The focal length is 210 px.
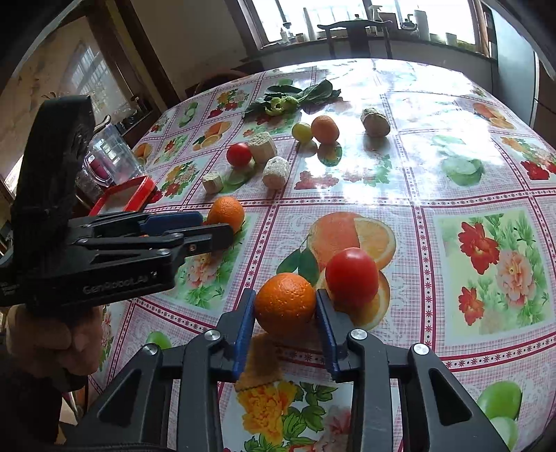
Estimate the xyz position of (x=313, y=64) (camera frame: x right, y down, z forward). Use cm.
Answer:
(6.9, -40.2, 36.6)

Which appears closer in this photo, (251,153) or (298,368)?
(298,368)

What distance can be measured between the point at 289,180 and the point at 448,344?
0.20 m

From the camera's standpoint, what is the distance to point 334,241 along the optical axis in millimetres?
153

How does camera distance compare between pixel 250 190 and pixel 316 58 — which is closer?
pixel 250 190

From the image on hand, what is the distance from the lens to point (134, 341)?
0.480ft

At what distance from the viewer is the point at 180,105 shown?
463mm

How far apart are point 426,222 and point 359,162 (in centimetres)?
9.5

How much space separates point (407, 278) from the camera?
120mm

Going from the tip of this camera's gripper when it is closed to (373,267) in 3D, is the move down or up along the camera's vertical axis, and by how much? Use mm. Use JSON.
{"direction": "up", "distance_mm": 21}

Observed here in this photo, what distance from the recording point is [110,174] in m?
0.35

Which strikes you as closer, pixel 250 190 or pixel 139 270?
pixel 139 270

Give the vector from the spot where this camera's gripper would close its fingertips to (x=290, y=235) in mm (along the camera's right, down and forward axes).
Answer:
(4, -39, 39)

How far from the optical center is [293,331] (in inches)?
4.15

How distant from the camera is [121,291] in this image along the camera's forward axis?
0.245ft

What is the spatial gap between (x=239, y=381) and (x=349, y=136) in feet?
0.88

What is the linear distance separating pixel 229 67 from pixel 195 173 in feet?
5.37

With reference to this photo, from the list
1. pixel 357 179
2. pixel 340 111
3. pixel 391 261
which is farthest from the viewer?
pixel 340 111

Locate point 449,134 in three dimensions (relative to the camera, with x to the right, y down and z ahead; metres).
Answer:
(0.198, -0.125, 0.174)

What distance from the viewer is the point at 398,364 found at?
6.3cm

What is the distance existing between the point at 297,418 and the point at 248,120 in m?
0.41

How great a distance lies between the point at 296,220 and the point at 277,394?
130mm

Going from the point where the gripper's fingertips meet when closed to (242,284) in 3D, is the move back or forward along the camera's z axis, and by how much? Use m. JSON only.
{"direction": "forward", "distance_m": 0.025}

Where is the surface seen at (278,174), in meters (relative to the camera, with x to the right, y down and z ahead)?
(-0.005, -0.059, 0.190)

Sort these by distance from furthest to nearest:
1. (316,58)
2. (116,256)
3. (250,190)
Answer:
1. (316,58)
2. (250,190)
3. (116,256)

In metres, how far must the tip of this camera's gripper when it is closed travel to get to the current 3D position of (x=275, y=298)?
0.03

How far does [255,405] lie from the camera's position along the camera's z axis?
3.93 inches
